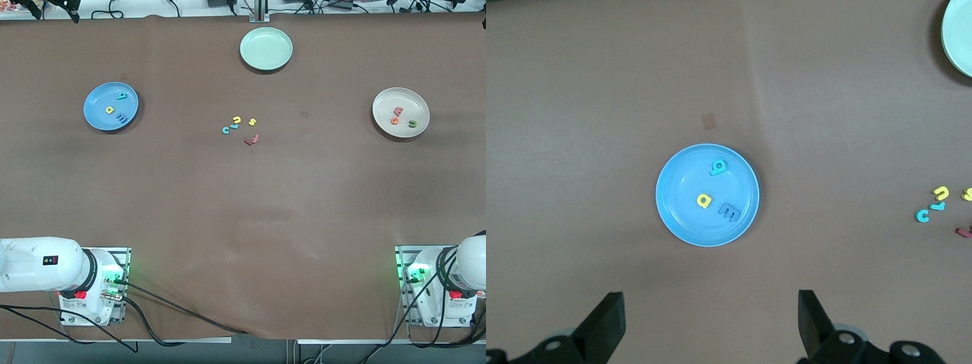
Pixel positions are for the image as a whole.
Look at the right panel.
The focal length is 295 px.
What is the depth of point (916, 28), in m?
0.551
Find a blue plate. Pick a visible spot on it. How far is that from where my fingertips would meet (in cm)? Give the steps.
Where the fingertips would meet: at (713, 296), depth ≈ 16.4 cm
Blue plate: at (677, 185), depth ≈ 57.3 cm
Forward = object depth - fingertip depth = 57.3 - 16.4 = 40.9 cm
Right of the fingertips ≈ -9.4 cm
Down from the fingertips ≈ -6.1 cm
Total distance = √(forward² + right² + down²) = √(40.9² + (-9.4)² + (-6.1)²) = 42.4 cm
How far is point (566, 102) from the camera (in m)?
0.575
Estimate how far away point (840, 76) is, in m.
0.560
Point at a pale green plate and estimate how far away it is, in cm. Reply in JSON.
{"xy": [958, 42], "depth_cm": 54.3}
